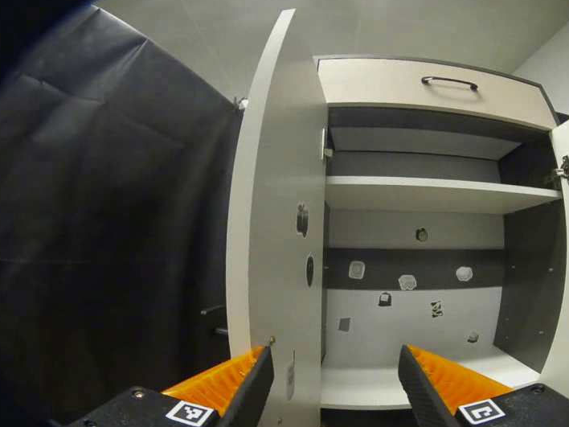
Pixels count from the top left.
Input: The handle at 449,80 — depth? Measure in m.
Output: ~0.359 meters.
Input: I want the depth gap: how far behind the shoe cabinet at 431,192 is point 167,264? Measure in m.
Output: ~0.260 meters.
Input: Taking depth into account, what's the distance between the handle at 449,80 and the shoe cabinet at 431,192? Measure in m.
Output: ~0.267 meters.
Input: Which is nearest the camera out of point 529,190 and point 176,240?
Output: Point 529,190.
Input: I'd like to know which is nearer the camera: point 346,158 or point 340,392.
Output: Point 340,392.
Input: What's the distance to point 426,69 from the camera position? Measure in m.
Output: ~0.390 meters.
